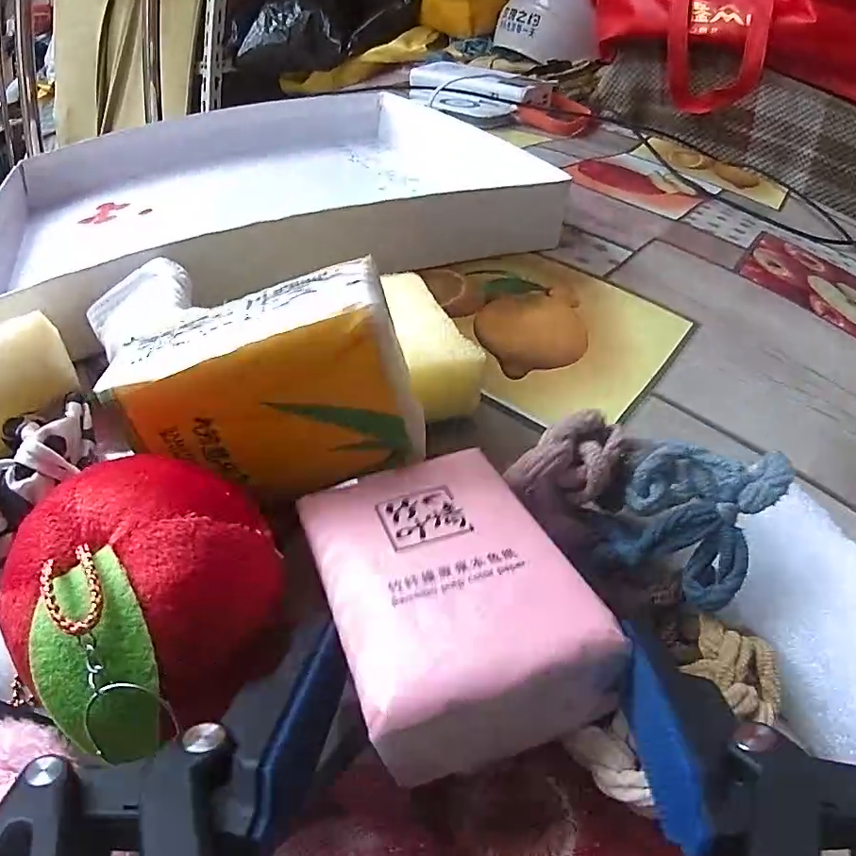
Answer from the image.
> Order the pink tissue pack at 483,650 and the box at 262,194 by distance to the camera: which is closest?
the pink tissue pack
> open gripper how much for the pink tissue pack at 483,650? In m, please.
0.046 m
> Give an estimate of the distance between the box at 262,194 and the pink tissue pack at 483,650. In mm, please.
328 mm
